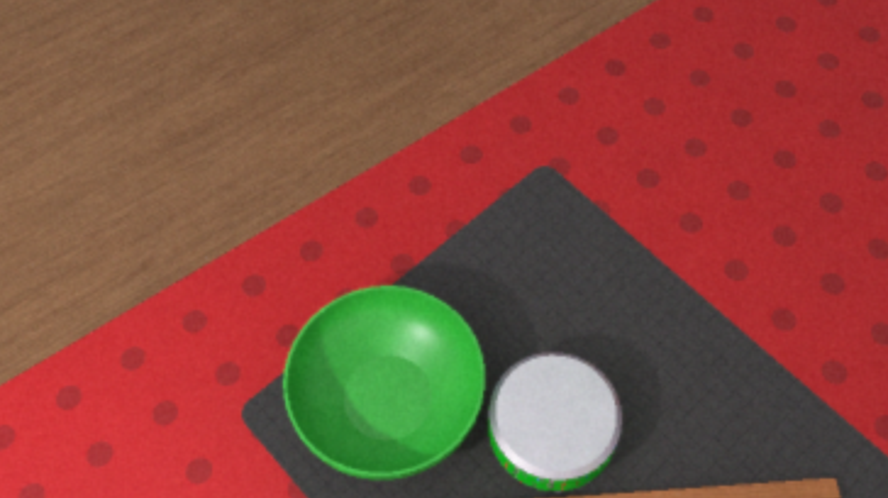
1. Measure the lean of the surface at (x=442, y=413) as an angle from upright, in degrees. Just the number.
63
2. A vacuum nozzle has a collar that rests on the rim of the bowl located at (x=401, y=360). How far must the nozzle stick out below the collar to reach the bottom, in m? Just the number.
0.04
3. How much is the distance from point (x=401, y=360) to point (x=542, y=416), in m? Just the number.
0.11
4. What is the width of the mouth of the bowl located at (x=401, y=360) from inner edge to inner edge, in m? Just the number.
0.13
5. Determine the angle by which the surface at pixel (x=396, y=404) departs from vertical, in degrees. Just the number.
90
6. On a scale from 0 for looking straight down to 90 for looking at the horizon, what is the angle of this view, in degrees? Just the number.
28
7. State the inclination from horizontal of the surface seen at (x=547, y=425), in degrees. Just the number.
0
